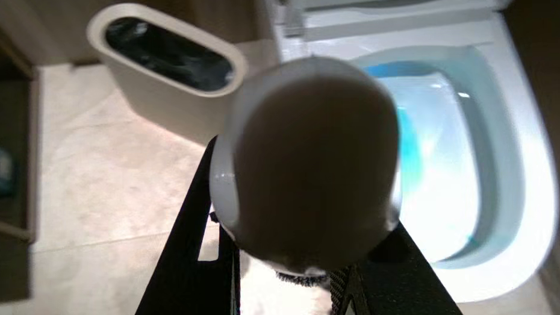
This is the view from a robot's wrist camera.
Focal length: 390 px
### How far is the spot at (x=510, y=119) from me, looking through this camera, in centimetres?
65.0 centimetres

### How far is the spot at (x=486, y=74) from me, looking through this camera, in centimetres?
67.8 centimetres

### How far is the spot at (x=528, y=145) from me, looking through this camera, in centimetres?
64.0 centimetres

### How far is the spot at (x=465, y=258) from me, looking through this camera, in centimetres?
59.7 centimetres

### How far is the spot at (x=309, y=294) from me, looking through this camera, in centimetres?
90.4 centimetres

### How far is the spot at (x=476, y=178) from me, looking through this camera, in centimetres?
70.6 centimetres

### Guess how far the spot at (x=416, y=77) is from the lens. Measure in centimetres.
78.4 centimetres

